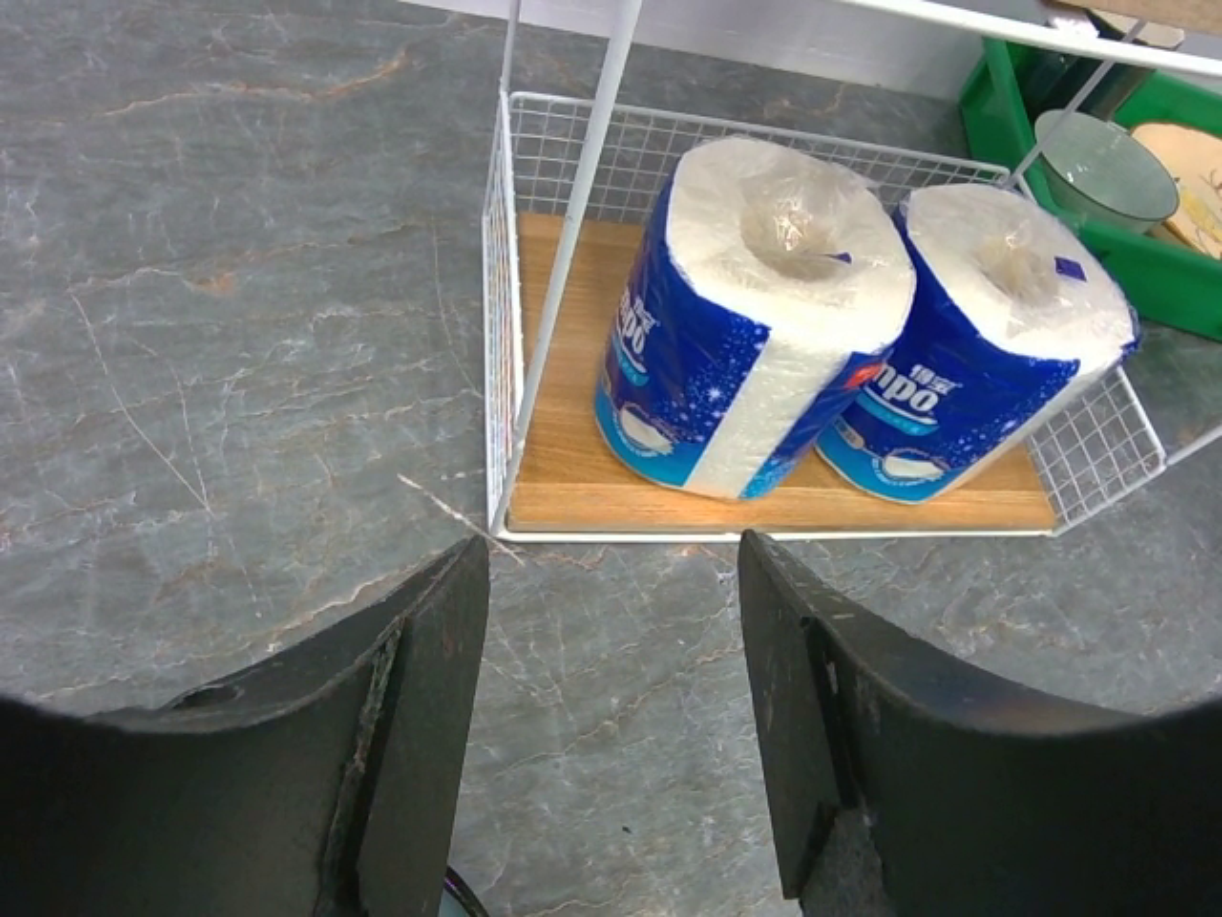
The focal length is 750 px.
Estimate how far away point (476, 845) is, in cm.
26.4
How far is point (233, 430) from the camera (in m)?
0.320
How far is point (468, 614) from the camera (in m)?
0.128
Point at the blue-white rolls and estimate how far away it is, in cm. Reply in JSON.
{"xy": [755, 316], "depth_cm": 25.0}
